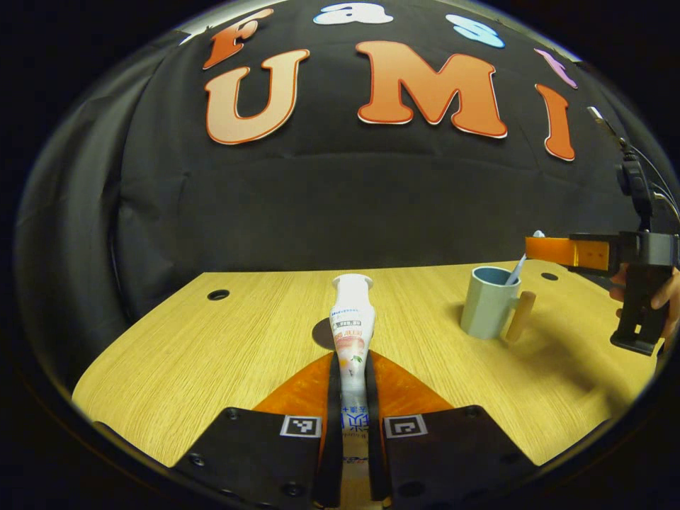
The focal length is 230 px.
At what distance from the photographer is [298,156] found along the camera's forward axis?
1.536 feet

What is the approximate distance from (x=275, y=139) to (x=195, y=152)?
0.793ft

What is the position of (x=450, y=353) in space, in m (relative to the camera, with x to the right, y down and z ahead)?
(0.154, 0.156, 0.264)

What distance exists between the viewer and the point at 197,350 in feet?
0.917

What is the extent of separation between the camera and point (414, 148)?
1.469 feet

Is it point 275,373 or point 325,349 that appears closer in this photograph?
point 275,373

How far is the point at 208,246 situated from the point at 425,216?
0.583 metres

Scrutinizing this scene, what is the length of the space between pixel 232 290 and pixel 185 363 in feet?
0.865

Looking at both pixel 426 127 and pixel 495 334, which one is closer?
pixel 495 334

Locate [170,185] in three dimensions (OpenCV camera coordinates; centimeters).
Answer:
(-49.5, -23.3, 49.2)

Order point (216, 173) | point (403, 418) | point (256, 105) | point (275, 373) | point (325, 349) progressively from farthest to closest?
point (216, 173) → point (256, 105) → point (325, 349) → point (275, 373) → point (403, 418)

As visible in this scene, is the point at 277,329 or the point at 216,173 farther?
the point at 216,173

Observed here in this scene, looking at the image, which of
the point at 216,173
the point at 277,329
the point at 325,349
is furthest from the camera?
the point at 216,173

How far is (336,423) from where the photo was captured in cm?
6.6

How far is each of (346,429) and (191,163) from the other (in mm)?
685

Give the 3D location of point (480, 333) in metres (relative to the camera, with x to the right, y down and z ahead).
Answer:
(0.214, 0.136, 0.279)

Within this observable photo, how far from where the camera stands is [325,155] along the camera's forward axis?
46.5 cm

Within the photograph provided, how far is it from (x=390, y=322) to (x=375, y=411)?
0.297 m

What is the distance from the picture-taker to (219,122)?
0.428 metres

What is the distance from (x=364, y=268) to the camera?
573 mm

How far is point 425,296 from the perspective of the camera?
0.430 m

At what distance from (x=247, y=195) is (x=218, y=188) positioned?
0.296 ft

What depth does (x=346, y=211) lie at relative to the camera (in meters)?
0.516
